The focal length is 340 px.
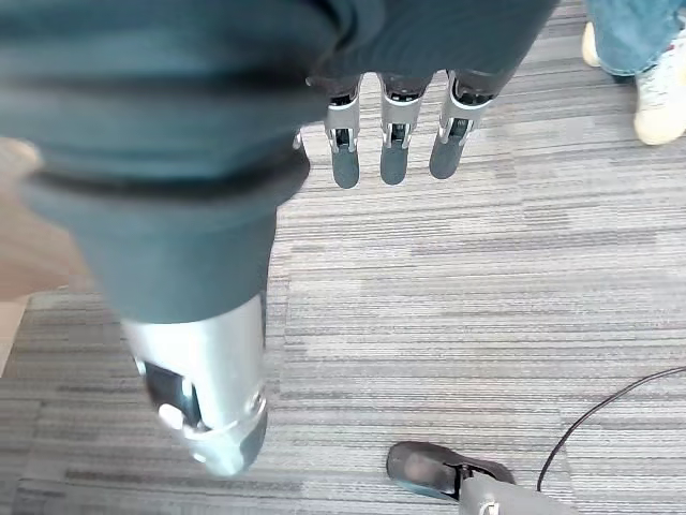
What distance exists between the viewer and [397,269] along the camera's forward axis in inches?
23.37

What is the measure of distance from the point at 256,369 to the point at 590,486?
2.110 feet

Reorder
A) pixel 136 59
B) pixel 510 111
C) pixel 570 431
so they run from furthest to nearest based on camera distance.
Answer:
pixel 510 111 → pixel 570 431 → pixel 136 59

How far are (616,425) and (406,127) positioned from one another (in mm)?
607

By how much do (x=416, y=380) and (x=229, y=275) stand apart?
0.535 metres

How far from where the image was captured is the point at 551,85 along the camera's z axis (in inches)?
26.40

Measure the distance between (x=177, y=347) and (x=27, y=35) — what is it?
4.8 centimetres

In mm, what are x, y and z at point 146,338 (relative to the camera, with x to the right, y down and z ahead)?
(-34, 12, 63)

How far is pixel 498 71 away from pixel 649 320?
63.9 cm

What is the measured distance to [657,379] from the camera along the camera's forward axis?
1.684 ft

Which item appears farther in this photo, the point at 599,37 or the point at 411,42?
the point at 599,37

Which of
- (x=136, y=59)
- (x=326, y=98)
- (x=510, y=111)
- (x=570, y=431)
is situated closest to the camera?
(x=136, y=59)

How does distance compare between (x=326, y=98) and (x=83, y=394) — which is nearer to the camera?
(x=326, y=98)

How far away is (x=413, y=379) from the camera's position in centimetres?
54.3

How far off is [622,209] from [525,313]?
0.835 feet

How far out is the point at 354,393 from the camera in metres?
0.547

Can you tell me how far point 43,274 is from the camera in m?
0.698

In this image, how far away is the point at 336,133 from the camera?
0.162m

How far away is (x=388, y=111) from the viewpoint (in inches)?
5.90

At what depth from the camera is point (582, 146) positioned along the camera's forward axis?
0.621 meters

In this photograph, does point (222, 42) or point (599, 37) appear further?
point (599, 37)

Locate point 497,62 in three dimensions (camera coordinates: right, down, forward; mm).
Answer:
(42, -52, 83)

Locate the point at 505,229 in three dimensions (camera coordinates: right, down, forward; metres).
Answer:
(0.314, -0.083, 0.598)
